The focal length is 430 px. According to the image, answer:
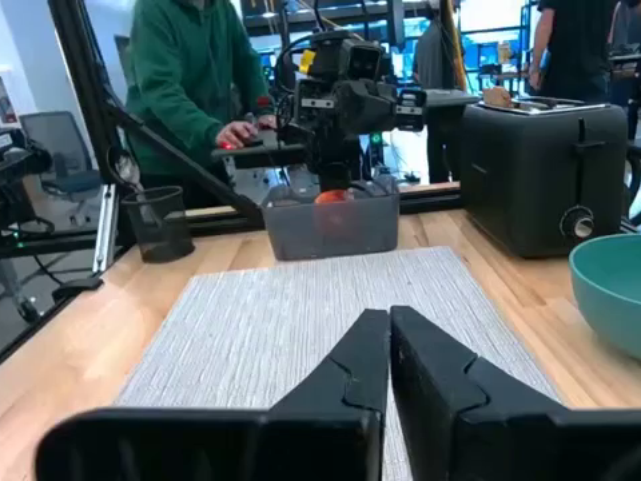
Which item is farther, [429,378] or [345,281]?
[345,281]

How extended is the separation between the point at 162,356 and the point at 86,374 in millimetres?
69

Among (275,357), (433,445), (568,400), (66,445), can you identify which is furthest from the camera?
(275,357)

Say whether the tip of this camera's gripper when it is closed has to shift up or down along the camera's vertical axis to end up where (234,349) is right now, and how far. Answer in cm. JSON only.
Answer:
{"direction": "down", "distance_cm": 8.8}

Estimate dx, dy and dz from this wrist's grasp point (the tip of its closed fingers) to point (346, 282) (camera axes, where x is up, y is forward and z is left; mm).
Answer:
(-33, 438, -16)

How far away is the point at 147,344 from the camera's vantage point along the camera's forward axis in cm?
46.8

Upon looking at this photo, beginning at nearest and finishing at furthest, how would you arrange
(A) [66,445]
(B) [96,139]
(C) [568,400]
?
1. (A) [66,445]
2. (C) [568,400]
3. (B) [96,139]

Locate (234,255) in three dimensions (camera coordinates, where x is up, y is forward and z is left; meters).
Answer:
(-0.024, 0.689, 0.132)

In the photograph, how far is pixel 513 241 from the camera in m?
0.525

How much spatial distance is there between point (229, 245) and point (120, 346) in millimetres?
299

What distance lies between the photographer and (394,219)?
603mm

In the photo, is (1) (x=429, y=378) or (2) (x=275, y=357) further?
(2) (x=275, y=357)

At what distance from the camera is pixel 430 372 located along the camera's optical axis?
0.227 ft

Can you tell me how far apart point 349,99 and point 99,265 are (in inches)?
18.18

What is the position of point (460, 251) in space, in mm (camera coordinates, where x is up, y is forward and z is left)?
(-16, 597, -195)

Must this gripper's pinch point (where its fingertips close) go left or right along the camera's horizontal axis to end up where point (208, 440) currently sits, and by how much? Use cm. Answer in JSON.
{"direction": "left", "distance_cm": 2.7}

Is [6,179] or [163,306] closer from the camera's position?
[163,306]

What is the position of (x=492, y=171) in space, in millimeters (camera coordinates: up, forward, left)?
(91, 566, -228)

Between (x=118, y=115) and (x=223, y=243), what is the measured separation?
26.2cm

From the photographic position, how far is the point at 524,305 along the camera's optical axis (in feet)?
1.446

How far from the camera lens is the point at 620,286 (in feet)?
1.289

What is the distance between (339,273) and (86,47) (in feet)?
1.667

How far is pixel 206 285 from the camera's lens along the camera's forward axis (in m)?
0.592

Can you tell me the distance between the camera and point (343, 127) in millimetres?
549

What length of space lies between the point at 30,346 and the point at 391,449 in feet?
1.368

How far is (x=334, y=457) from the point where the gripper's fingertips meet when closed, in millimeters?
74

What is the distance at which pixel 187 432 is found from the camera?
36 millimetres
